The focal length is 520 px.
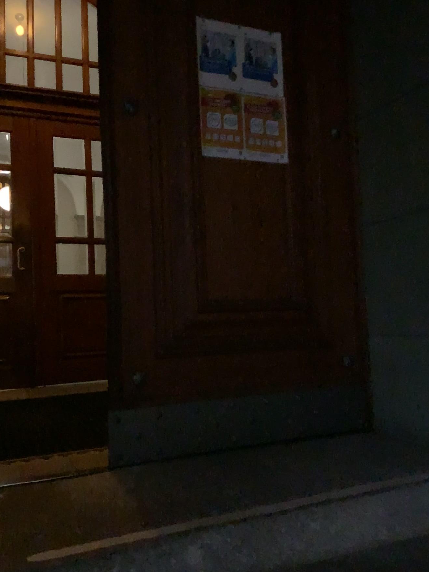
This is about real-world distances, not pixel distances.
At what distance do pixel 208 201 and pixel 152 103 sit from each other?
46 centimetres

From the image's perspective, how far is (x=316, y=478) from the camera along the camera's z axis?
1.72 m

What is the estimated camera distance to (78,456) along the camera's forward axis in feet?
7.16

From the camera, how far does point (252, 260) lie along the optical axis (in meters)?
2.25

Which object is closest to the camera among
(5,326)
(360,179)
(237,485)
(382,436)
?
(237,485)

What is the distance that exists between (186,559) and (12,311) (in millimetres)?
4015

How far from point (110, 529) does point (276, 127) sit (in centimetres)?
176

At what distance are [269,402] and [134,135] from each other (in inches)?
48.7

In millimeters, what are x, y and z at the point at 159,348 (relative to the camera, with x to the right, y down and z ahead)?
(-220, 249, 2066)

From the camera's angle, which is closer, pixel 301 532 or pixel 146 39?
pixel 301 532

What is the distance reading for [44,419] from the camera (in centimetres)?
315

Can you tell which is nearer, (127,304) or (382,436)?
(127,304)

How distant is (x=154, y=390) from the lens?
2044mm

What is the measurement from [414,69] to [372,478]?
1.60m

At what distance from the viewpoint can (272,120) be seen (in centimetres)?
234

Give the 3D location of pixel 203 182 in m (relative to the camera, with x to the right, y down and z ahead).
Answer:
(-0.05, -0.44, 2.19)

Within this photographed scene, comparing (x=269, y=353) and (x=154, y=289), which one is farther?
(x=269, y=353)

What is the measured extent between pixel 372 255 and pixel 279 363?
2.19ft

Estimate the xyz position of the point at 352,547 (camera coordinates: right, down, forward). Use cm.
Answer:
(41, 77, 155)

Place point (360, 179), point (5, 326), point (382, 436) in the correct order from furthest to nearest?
point (5, 326) → point (360, 179) → point (382, 436)

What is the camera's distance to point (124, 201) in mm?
2023

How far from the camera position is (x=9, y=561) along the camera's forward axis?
48.1 inches

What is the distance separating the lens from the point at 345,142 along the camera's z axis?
2.51 m
